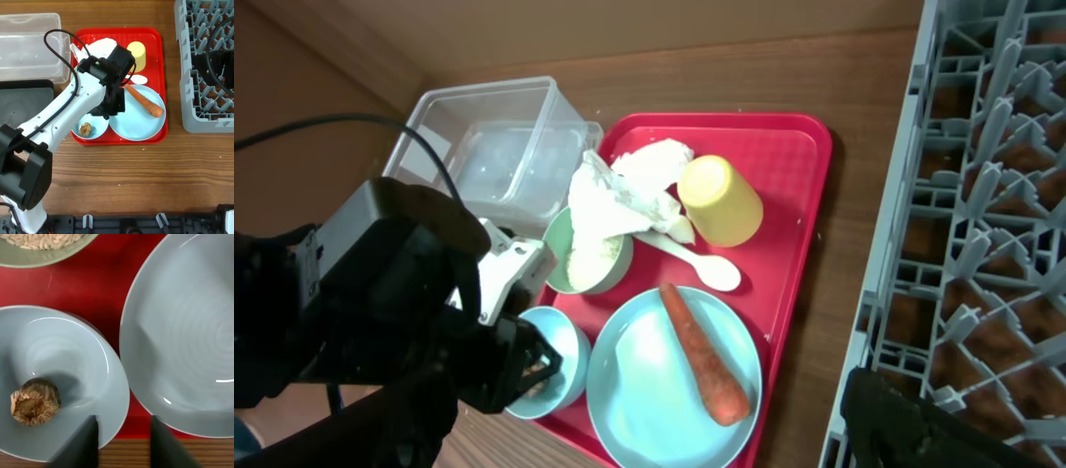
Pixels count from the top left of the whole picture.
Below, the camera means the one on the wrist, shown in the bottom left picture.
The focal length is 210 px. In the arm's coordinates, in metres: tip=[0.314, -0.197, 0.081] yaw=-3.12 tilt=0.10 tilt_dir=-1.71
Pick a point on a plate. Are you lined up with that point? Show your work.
Plate: pixel (223, 345)
Where the gripper would land: (123, 363)
Gap right in the picture: about 0.081 m
Gap up in the picture: about 0.010 m
Picture right, in the arm's axes = (cos(yaw), sin(yaw)) = (cos(-3.12), sin(-3.12)) = (-1.000, -0.022)
Picture up, in the arm's axes = (-sin(yaw), cos(yaw)) = (0.022, -1.000)
Move = gap right * picture right + gap up * picture up = 0.081 * (-1.000, -0.022) + 0.010 * (0.022, -1.000) = (-0.081, -0.012) m
Goal = tip + move = (0.314, -0.197) + (-0.081, -0.012) = (0.233, -0.209) m
Distance to move = sqrt((-0.081)^2 + (-0.012)^2) = 0.082 m
Lined up (within 0.02 m)? 0.082 >= 0.02, so no
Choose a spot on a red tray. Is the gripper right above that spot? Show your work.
Red tray: pixel (106, 286)
Where the gripper would land: (123, 363)
Gap right in the picture: about -0.013 m
Gap up in the picture: about 0.055 m
Picture right, in the arm's axes = (cos(yaw), sin(yaw)) = (cos(-3.12), sin(-3.12)) = (-1.000, -0.022)
Picture up, in the arm's axes = (-sin(yaw), cos(yaw)) = (0.022, -1.000)
Move = gap right * picture right + gap up * picture up = -0.013 * (-1.000, -0.022) + 0.055 * (0.022, -1.000) = (0.014, -0.055) m
Goal = tip + move = (0.314, -0.197) + (0.014, -0.055) = (0.328, -0.252) m
Distance to move = sqrt(0.014^2 + (-0.055)^2) = 0.057 m
Lined up (within 0.02 m)? 0.057 >= 0.02, so no
